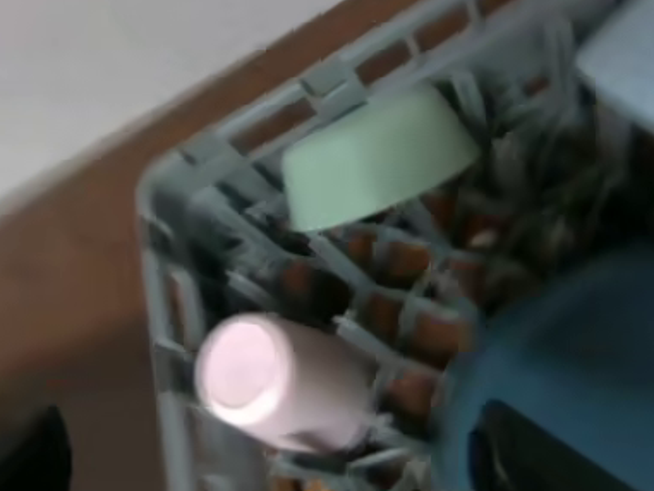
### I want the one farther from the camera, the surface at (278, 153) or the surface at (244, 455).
the surface at (278, 153)

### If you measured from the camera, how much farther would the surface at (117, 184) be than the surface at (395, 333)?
18.3 cm

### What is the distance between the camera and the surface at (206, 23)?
49.1 cm

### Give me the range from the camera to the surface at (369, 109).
29.6 cm

